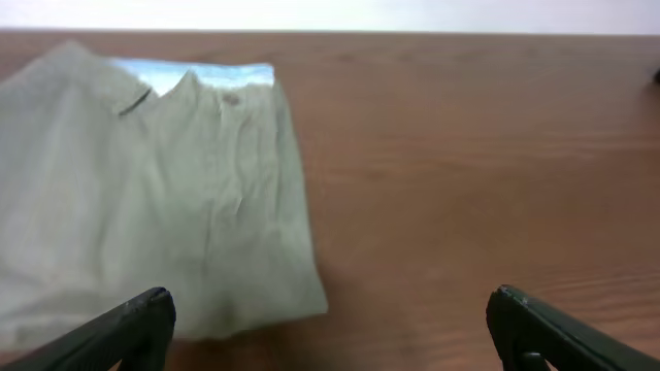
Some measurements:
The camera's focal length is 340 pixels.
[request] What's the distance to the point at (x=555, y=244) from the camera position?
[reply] 27.1 cm
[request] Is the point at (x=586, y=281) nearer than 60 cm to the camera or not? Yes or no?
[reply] yes
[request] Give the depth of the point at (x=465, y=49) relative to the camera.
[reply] 55.5 cm
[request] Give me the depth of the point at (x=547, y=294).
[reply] 23.7 cm
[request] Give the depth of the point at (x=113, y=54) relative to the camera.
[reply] 43.0 cm
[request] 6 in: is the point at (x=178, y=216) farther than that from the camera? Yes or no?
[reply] yes
